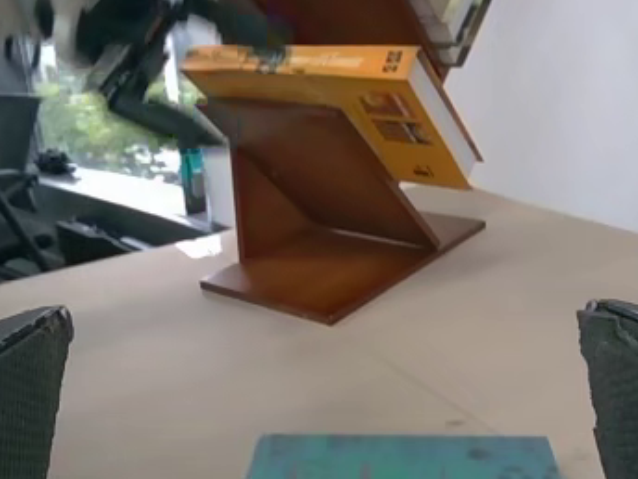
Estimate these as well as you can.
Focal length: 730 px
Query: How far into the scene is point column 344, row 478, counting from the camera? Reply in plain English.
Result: Point column 344, row 478 sits about 0.387 m away.
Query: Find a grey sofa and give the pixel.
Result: I don't see any grey sofa in this image.
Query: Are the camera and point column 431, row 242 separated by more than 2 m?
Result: no
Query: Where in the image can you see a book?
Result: column 323, row 86
